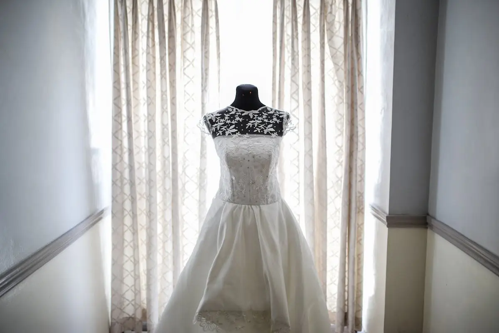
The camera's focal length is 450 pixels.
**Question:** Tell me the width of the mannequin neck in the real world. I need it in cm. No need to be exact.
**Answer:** 12

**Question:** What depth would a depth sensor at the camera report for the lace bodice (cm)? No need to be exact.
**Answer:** 196

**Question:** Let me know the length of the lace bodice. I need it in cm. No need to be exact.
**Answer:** 41

